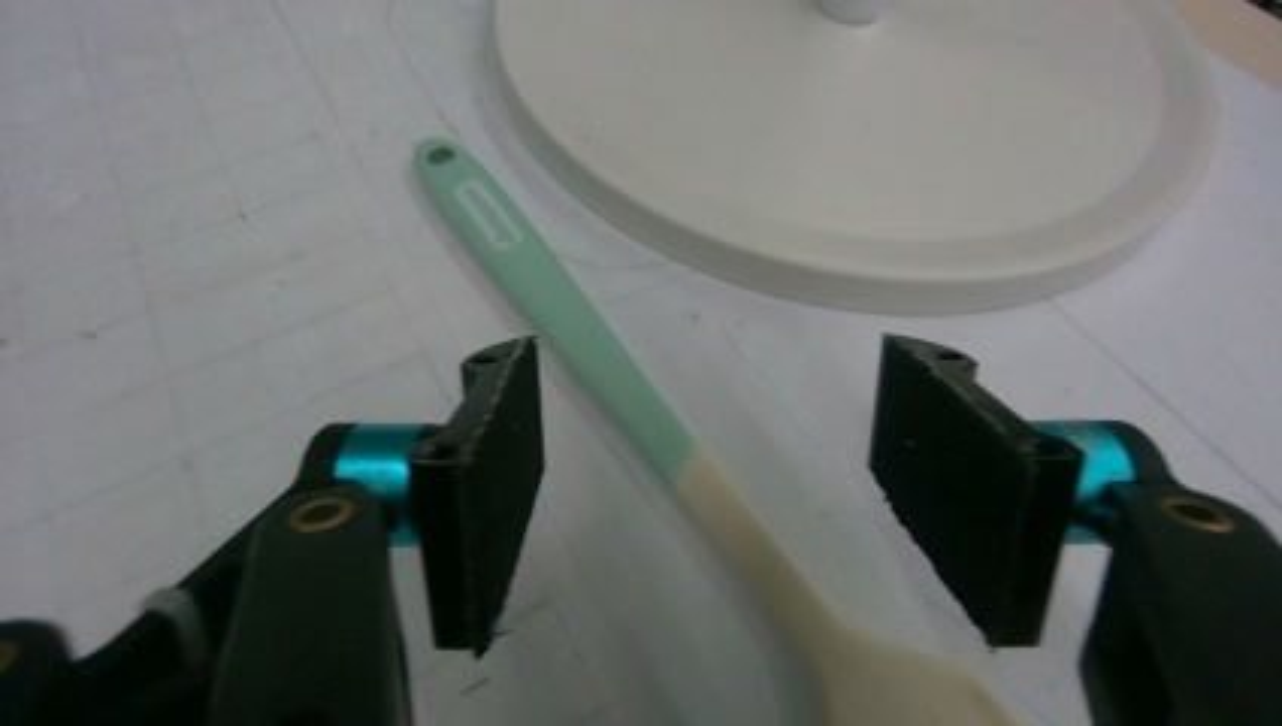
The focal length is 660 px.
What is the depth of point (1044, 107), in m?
0.176
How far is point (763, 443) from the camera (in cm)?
13.2
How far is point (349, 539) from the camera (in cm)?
6.1
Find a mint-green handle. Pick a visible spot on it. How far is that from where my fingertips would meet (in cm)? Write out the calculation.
Where the fingertips would meet: pixel (691, 412), depth: about 11.2 cm
Mint-green handle: pixel (488, 219), depth: about 15.5 cm
Ahead = object depth - fingertip depth = 15.5 - 11.2 = 4.3 cm
Right of the fingertips: about -4.5 cm
Down from the fingertips: about -4.3 cm
Straight-line distance = sqrt(ahead^2 + right^2 + down^2) = sqrt(4.3^2 + (-4.5)^2 + (-4.3)^2) = 7.6 cm
